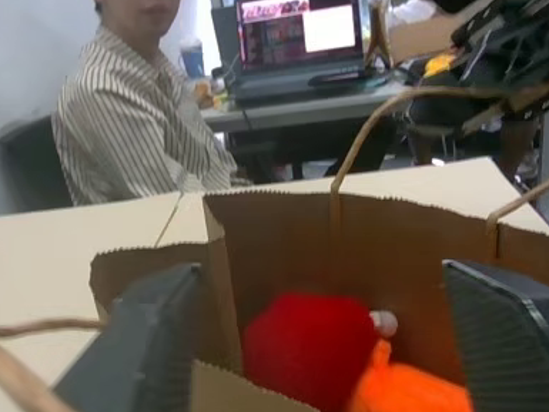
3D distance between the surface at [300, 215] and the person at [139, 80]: 70.7 centimetres
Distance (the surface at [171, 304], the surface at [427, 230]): 22.1 centimetres
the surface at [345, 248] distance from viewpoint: 30.4 centimetres
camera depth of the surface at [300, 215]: 30.5 centimetres
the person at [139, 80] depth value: 93.6 centimetres
